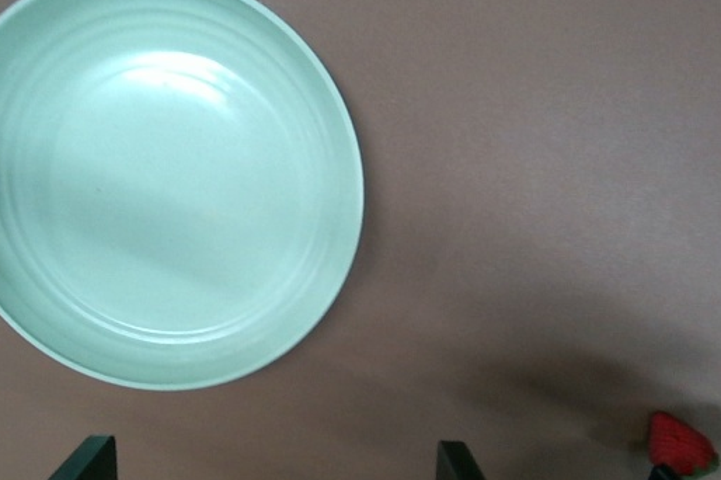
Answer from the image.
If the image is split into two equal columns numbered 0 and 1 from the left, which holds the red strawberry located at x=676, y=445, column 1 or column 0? Column 1.
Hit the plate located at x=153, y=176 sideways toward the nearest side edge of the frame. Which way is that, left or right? Left.
